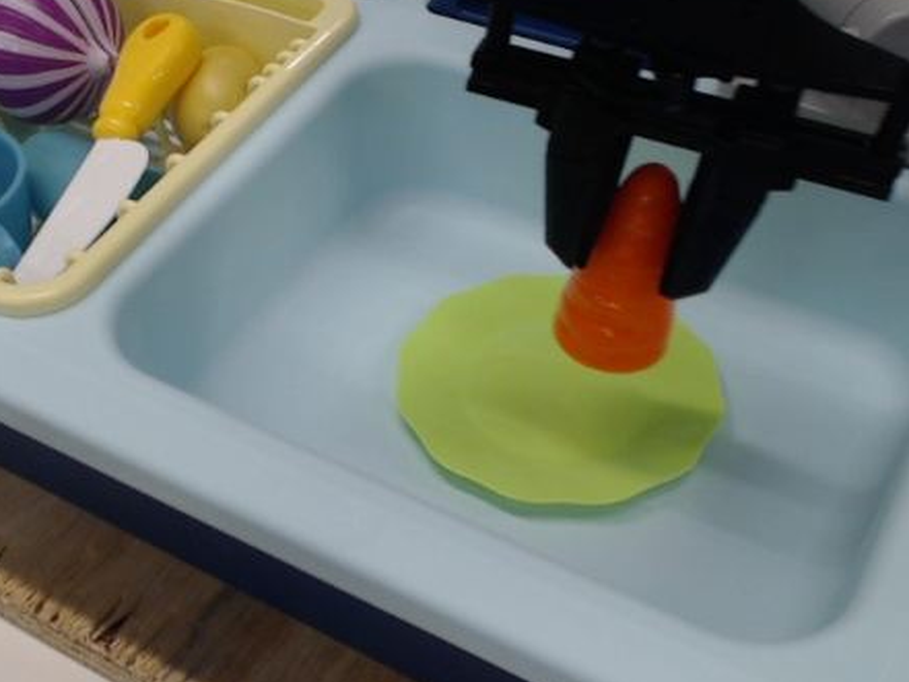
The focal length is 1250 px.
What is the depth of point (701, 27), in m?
0.265
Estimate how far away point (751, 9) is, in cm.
25.9
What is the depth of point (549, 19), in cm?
28.1
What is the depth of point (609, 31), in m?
0.275
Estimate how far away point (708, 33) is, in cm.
26.6
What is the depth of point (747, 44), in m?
0.264
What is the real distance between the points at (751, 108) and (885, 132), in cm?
3.0
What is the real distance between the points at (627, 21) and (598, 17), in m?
0.006
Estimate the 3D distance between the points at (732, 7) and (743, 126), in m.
0.032
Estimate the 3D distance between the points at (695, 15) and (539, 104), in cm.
4.6
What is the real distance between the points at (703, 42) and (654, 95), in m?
0.024
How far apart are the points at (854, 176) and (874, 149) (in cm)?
0.7
